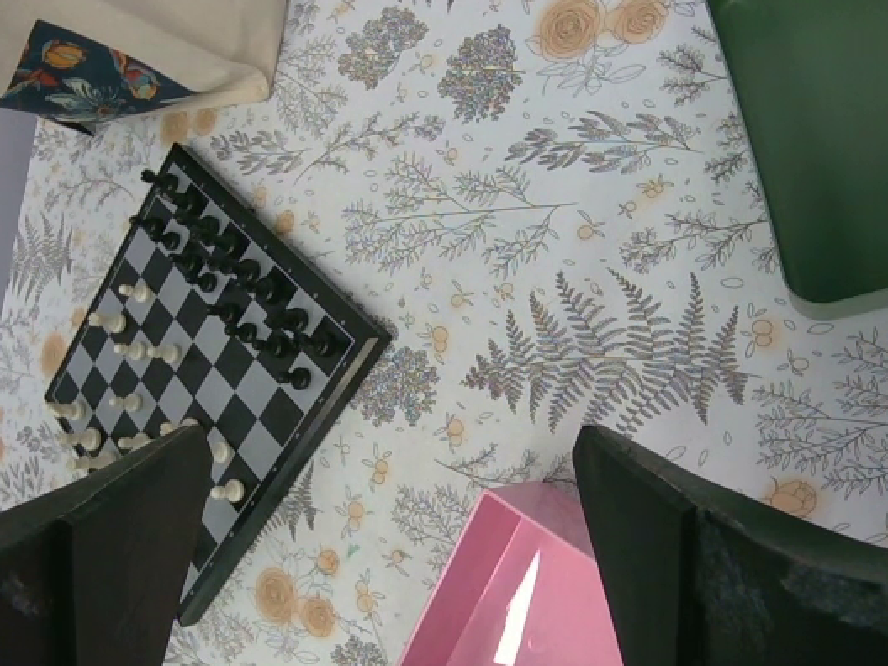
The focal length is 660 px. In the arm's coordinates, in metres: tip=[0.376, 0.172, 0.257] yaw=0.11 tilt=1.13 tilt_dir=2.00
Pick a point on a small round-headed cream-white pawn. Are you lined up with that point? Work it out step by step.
Small round-headed cream-white pawn: at (232, 488)
Going straight down, the gripper lands at: (643, 458)
Error right in the image ≈ -0.286 m
Error up in the image ≈ -0.018 m
Image right, in the arm's axes = (cos(yaw), sin(yaw)) = (cos(0.11), sin(0.11)) = (0.994, 0.110)
Image up, in the arm's axes = (-sin(yaw), cos(yaw)) = (-0.110, 0.994)
Move = error right · image right + error up · image up = -0.286 · (0.994, 0.110) + (-0.018) · (-0.110, 0.994) = (-0.282, -0.049) m
New position = tip + move = (0.376, 0.172) + (-0.282, -0.049) = (0.094, 0.123) m
Distance to move = √((-0.282)² + (-0.049)²) = 0.286 m
Lined up (within 0.02 m)? 0.286 ≥ 0.02, so no
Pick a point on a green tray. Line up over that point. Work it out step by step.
Green tray: at (819, 26)
Going straight down, the gripper lands at: (643, 458)
Error right in the image ≈ 0.100 m
Error up in the image ≈ 0.206 m
Image right, in the arm's axes = (cos(yaw), sin(yaw)) = (cos(0.11), sin(0.11)) = (0.994, 0.110)
Image up, in the arm's axes = (-sin(yaw), cos(yaw)) = (-0.110, 0.994)
Move = error right · image right + error up · image up = 0.100 · (0.994, 0.110) + 0.206 · (-0.110, 0.994) = (0.077, 0.216) m
New position = tip + move = (0.376, 0.172) + (0.077, 0.216) = (0.453, 0.388) m
Distance to move = √(0.077² + 0.216²) = 0.229 m
Lined up before moving (within 0.02 m)? 0.229 ≥ 0.02, so no
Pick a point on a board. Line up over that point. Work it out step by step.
Board: at (222, 385)
Going straight down, the gripper lands at: (643, 458)
Error right in the image ≈ -0.298 m
Error up in the image ≈ 0.059 m
Image right, in the arm's axes = (cos(yaw), sin(yaw)) = (cos(0.11), sin(0.11)) = (0.994, 0.110)
Image up, in the arm's axes = (-sin(yaw), cos(yaw)) = (-0.110, 0.994)
Move = error right · image right + error up · image up = -0.298 · (0.994, 0.110) + 0.059 · (-0.110, 0.994) = (-0.303, 0.026) m
New position = tip + move = (0.376, 0.172) + (-0.303, 0.026) = (0.073, 0.198) m
Distance to move = √((-0.303)² + 0.026²) = 0.304 m
Lined up before moving (within 0.02 m)? 0.304 ≥ 0.02, so no
